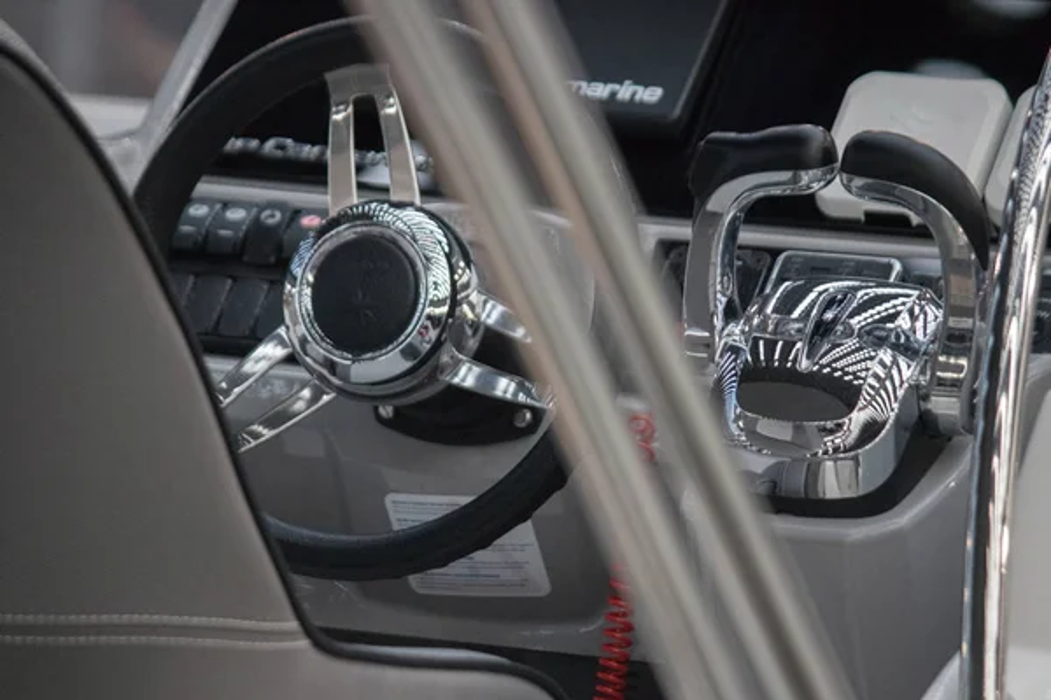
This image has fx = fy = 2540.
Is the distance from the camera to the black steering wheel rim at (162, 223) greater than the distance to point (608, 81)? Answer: No
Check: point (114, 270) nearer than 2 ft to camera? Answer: No
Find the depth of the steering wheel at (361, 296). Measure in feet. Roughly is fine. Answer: 5
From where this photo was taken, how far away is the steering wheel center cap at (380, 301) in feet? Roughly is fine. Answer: 5
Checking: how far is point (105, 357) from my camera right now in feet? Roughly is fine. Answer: 4
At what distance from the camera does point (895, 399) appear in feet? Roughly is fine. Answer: 5
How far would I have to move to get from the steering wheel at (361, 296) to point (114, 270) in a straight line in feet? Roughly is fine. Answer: 1
